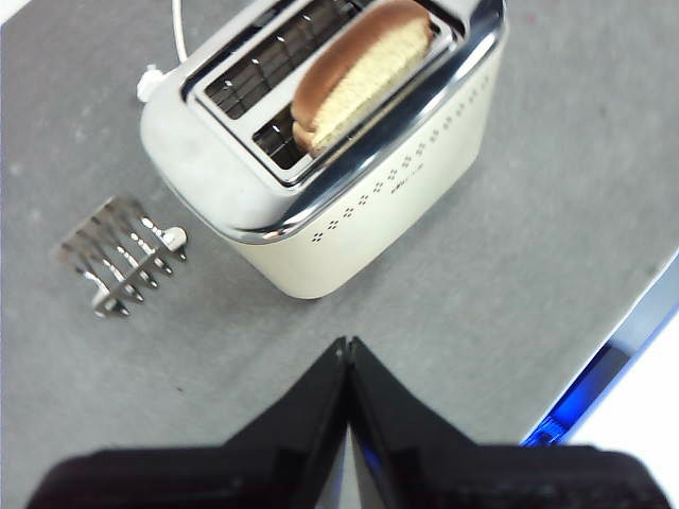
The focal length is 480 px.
Say the depth of the surface at (149, 319). Measure in centimeters. Format: JSON
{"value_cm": 47.2}

Compare the depth of the toaster at (350, 179) and the surface at (193, 280). Which is farther? Format: JSON
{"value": "surface at (193, 280)"}

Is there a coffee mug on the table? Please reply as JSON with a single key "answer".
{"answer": "no"}

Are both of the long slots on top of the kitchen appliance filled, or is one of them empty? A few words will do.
One is empty

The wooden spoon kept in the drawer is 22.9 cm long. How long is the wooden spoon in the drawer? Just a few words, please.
22.9 cm

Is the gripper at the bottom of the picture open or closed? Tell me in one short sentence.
The gripper looks closed, with its fingertips together.

